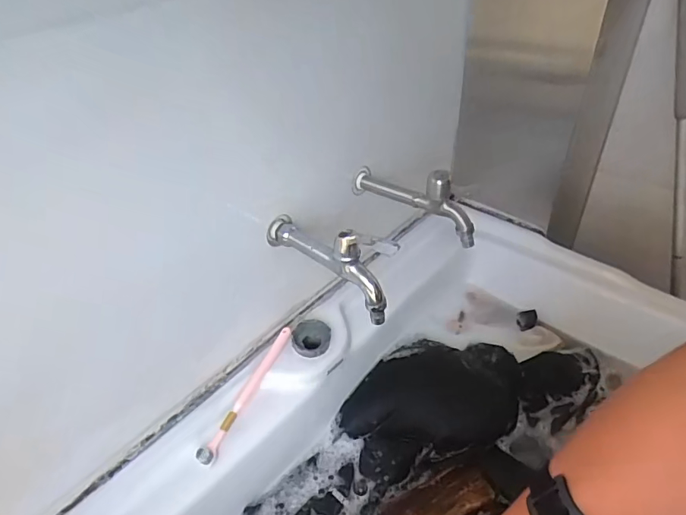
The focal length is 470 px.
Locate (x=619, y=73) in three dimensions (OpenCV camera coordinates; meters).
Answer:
(0.471, -0.313, 0.809)

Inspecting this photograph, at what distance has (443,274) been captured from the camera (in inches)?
32.47

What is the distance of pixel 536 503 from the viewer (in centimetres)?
35.2

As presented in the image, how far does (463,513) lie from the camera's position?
1.839ft

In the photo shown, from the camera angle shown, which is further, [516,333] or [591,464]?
[516,333]

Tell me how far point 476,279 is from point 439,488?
1.290 ft

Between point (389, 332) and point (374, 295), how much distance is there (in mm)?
256

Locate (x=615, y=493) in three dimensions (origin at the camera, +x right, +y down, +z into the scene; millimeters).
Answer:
(186, 161, 325)

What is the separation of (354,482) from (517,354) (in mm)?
319

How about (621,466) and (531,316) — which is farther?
(531,316)

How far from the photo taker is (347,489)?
613mm

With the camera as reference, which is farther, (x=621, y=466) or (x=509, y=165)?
(x=509, y=165)

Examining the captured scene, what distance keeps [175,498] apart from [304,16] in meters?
0.60

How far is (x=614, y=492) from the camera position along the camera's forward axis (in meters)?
0.33

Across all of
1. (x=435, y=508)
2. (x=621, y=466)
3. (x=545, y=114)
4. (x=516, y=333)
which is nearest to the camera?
(x=621, y=466)

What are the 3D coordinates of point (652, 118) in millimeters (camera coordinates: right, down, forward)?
(551, -248, 847)

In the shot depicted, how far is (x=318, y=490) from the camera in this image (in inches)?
24.05

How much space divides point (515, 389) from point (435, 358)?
0.407 feet

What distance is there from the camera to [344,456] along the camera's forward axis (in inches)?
25.32

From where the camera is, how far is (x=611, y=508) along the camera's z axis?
0.33m

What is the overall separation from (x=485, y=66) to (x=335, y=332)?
85.1cm

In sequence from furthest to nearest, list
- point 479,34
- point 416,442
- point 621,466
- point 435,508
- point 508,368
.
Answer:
point 479,34 > point 508,368 > point 416,442 > point 435,508 > point 621,466

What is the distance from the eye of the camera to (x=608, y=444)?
333 millimetres
